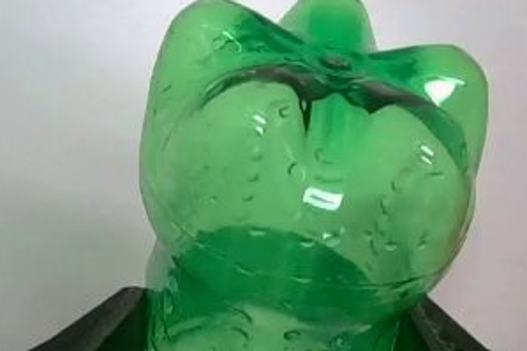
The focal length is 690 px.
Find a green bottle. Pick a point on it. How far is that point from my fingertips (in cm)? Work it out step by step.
Where the fingertips would meet: at (273, 307), depth ≈ 14.9 cm
Green bottle: at (304, 276), depth ≈ 11.4 cm
Ahead = object depth − fingertip depth = 11.4 − 14.9 = -3.5 cm
Right of the fingertips ≈ 0.6 cm
Down from the fingertips ≈ -0.9 cm
Distance = √(ahead² + right² + down²) = √((-3.5)² + 0.6² + (-0.9)²) = 3.7 cm
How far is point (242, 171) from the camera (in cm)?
11.2
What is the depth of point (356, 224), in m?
0.112
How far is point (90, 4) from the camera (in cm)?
35.0
